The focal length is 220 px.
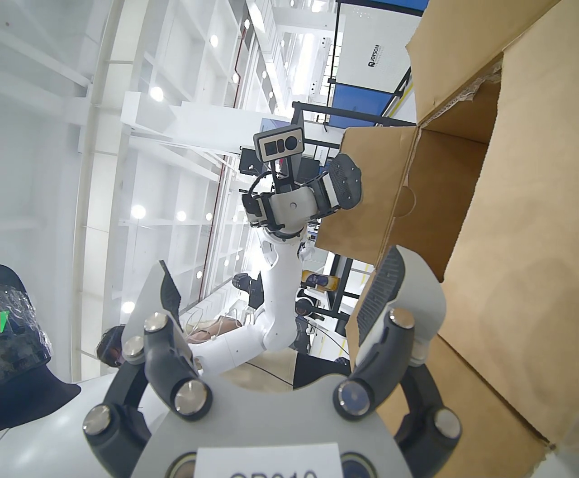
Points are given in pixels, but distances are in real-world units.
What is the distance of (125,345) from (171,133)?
178.19 inches

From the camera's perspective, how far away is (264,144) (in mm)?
292

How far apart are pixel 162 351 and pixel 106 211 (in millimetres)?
4007

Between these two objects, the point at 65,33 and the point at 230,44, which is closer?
the point at 65,33

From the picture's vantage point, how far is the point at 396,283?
0.08 metres

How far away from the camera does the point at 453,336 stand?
14.7cm

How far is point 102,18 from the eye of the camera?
2.52m

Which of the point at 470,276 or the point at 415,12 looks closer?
the point at 470,276

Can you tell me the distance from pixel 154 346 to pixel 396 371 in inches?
2.98

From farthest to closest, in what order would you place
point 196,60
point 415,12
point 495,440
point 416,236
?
point 196,60 > point 415,12 > point 416,236 > point 495,440

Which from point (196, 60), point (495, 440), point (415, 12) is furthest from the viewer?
point (196, 60)

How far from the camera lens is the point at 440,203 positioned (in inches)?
13.52

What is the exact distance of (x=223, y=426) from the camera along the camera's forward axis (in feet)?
0.18

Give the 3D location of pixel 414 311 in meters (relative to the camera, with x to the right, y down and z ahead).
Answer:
(0.045, 0.025, 0.075)

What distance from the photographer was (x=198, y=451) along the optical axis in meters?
0.05

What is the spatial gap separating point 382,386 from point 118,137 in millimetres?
4063

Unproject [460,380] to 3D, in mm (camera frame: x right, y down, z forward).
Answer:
(110, 87, 130)

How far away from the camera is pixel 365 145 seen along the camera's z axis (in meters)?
0.37

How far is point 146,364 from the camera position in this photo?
0.218 feet

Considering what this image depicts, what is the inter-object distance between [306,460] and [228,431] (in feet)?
0.07

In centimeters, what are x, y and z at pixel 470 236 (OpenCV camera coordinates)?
(13.7, -0.3, 15.5)

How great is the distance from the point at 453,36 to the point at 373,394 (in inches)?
12.35

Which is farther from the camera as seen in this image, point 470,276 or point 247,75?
point 247,75
